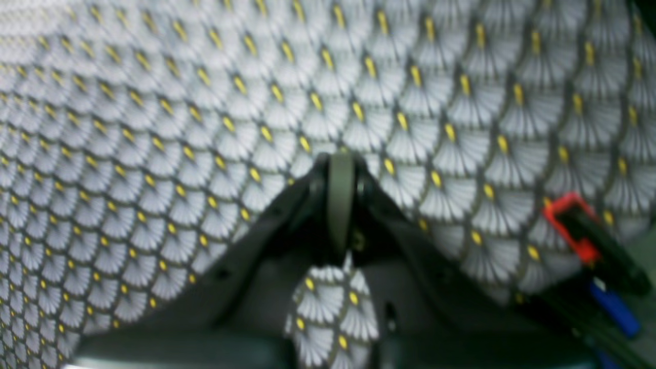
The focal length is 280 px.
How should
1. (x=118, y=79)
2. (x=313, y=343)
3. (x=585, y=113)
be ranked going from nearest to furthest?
(x=585, y=113) < (x=313, y=343) < (x=118, y=79)

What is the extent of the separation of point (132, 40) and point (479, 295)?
0.891ft

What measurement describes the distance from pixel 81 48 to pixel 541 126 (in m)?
0.33

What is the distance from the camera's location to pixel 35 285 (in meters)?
0.24

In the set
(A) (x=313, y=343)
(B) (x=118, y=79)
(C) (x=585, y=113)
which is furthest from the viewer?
(B) (x=118, y=79)

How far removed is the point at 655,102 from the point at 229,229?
241 millimetres

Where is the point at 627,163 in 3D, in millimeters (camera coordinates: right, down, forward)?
(142, -11, 132)

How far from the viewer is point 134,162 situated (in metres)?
0.21

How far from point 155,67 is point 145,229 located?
0.393 ft

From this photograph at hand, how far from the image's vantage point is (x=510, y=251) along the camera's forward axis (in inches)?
5.72

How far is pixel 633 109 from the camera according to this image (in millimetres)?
131

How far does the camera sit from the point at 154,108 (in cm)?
20.4

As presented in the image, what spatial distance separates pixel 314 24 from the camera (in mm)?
173

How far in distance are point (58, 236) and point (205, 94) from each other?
0.591 feet

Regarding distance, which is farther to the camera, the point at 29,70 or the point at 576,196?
the point at 29,70

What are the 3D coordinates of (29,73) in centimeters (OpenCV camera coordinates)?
(-26.3, -9.9, 23.6)

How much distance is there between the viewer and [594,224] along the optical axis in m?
0.13

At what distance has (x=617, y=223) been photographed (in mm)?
133

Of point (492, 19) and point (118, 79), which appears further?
point (118, 79)

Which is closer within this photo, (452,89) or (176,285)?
(452,89)

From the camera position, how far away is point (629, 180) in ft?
0.43

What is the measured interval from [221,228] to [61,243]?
0.16 meters

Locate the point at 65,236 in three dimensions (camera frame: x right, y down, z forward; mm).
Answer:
(-221, 41, 227)
